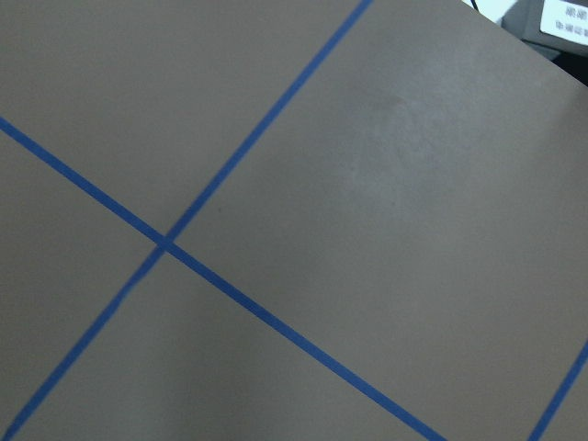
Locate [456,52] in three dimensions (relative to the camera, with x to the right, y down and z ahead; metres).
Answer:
(0.172, -0.177, 0.450)

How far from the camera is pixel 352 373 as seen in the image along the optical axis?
1.312ft

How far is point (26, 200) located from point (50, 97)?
105mm

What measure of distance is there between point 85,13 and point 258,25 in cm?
17.7

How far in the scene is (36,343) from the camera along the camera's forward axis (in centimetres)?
38.6

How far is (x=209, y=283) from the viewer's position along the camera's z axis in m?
0.403

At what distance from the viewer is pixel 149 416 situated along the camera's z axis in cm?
38.4

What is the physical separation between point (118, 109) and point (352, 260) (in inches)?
10.84

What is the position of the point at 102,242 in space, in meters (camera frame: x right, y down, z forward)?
(-0.182, 0.022, 0.402)

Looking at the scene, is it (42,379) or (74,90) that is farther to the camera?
(74,90)

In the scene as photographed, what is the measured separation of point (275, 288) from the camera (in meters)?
0.406

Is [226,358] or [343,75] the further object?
[343,75]

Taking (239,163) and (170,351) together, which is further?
(239,163)

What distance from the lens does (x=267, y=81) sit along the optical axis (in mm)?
433

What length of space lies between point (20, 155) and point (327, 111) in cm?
30.3

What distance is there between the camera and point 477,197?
0.430 m

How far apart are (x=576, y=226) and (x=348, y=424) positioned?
0.303 metres

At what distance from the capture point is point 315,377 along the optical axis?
0.397 m

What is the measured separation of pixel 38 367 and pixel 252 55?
1.185 feet

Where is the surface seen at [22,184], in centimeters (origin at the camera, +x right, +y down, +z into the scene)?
(-26.0, -3.3, 40.5)

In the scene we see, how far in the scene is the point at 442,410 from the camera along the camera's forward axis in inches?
15.76
